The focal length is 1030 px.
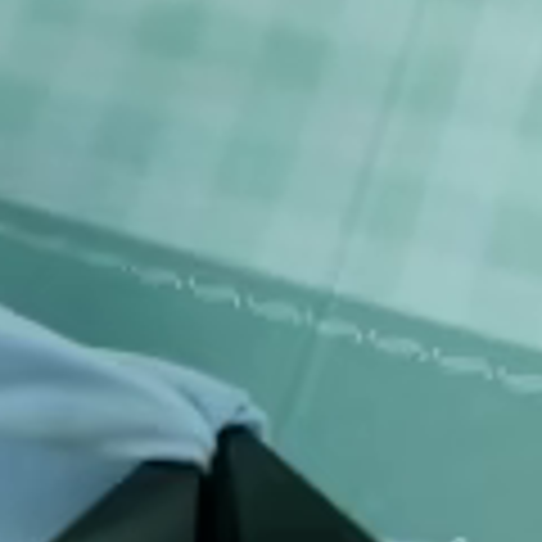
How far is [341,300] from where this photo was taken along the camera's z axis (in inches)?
22.90

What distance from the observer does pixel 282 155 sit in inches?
24.01

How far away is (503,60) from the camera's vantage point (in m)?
0.611

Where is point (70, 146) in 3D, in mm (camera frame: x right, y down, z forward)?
(-122, -76, 623)

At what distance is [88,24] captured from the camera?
2.112ft

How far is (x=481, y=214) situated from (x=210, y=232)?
0.504 feet

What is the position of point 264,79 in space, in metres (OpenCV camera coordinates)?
(-0.004, -0.116, 0.624)

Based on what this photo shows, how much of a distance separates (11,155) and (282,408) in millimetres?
228

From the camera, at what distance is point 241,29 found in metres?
0.633

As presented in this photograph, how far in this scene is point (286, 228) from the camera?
598mm

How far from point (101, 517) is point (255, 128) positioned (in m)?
0.483

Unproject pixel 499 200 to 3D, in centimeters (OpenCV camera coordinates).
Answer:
(12.7, -3.9, 59.0)

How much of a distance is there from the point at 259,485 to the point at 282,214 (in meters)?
0.443

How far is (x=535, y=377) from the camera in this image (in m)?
0.561

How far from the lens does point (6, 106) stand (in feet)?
2.079

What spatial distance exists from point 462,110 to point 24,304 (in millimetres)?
278

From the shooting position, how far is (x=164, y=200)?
60.9cm

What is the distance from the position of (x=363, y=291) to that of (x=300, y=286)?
0.035 metres
